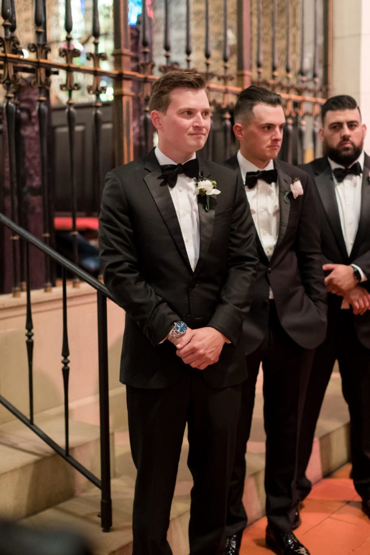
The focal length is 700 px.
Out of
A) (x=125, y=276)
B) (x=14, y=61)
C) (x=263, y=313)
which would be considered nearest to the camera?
(x=125, y=276)

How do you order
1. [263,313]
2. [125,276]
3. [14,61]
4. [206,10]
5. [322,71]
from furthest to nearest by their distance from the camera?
[322,71] > [206,10] > [14,61] > [263,313] > [125,276]

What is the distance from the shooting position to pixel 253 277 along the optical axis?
90.3 inches

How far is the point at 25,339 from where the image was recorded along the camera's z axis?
10.5 feet

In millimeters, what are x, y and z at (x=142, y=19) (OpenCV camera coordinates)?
(-235, -1415, 3850)

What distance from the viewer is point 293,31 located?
666 cm

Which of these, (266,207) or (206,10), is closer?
(266,207)

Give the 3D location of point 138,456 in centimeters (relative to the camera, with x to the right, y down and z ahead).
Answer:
(-15, 56, 220)

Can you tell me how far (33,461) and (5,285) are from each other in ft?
5.29

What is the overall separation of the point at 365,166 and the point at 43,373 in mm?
1759

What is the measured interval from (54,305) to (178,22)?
489 cm

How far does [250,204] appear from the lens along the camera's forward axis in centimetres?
263

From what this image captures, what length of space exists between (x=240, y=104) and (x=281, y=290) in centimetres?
72

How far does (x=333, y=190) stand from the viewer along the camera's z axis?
306 cm

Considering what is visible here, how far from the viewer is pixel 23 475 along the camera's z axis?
2.57m

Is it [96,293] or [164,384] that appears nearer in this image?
[164,384]

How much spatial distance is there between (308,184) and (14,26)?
1.51 metres

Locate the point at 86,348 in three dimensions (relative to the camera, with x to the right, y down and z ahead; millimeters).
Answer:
(-490, 356, 3498)

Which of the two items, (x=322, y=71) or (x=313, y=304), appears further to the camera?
(x=322, y=71)

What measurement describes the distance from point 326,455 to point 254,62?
15.5ft

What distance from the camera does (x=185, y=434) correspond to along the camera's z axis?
362 cm

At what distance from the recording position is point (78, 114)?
21.3 ft

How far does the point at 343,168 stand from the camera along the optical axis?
10.0 feet
